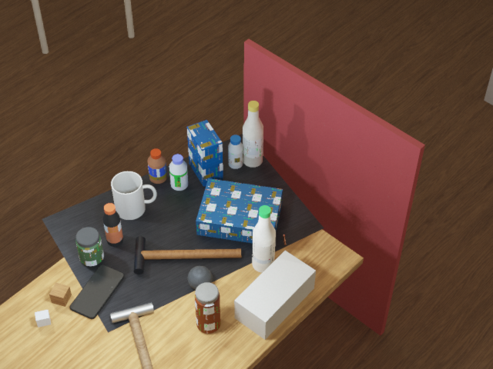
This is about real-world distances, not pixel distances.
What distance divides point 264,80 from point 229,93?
1.15m

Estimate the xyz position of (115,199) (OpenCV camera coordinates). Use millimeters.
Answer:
(-366, 42, 2554)

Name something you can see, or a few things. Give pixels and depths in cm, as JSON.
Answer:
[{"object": "jar", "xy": [89, 246], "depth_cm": 242.2}, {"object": "hammer", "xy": [176, 254], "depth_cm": 248.8}]

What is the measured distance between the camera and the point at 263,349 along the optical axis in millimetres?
2321

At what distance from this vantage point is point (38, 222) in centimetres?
335.7

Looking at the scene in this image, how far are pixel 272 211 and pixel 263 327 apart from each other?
0.37 meters

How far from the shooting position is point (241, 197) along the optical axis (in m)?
2.57

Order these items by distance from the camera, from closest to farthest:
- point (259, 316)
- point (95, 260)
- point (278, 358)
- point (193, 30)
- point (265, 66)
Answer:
1. point (259, 316)
2. point (95, 260)
3. point (265, 66)
4. point (278, 358)
5. point (193, 30)

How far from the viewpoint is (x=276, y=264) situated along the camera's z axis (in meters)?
2.39

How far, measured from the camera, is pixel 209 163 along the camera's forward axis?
2615 millimetres

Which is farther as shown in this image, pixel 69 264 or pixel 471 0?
pixel 471 0

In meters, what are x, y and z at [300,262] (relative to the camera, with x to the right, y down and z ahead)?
(0.142, 0.205, 2.398)

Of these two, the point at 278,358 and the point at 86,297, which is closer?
the point at 86,297

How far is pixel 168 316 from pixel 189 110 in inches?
59.42

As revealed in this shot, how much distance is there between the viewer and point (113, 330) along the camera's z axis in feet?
7.73

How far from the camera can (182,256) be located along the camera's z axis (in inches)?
97.99

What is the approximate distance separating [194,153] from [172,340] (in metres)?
0.58

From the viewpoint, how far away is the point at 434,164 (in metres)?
3.56
